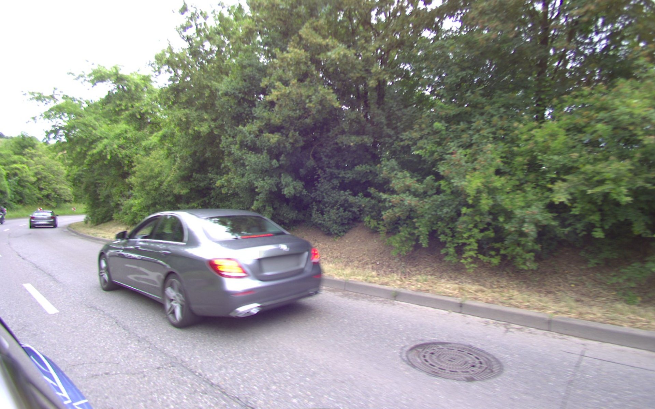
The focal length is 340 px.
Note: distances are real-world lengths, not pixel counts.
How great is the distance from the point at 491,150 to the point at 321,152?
4.90m

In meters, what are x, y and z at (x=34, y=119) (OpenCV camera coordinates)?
(-16.24, -4.62, 19.17)

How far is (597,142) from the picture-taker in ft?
16.7

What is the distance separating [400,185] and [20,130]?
74.2 meters

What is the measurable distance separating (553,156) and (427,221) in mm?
2439

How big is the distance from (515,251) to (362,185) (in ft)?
15.4

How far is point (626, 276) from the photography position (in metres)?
4.90

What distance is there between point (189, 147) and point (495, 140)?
412 inches

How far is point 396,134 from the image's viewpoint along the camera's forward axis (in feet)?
26.0

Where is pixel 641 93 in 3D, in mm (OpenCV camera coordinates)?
(3964, -1325, 4234)

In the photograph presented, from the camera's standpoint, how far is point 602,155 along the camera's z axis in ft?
15.4

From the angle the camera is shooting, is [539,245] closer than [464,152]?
Yes

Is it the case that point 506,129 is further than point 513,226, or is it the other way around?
point 506,129

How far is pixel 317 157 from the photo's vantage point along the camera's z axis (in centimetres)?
1012

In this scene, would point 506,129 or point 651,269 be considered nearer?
point 651,269

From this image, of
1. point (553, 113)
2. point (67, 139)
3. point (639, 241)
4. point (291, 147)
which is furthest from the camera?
point (67, 139)

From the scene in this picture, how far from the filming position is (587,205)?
5593 mm

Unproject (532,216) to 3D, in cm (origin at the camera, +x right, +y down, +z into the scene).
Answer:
(309, 20, 502)

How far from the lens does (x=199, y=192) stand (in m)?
16.5

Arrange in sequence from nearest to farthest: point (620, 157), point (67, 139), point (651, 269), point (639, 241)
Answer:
1. point (651, 269)
2. point (620, 157)
3. point (639, 241)
4. point (67, 139)

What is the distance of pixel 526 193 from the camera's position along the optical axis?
567 cm

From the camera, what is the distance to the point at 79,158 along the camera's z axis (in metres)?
21.5

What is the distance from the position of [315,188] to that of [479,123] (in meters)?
4.45
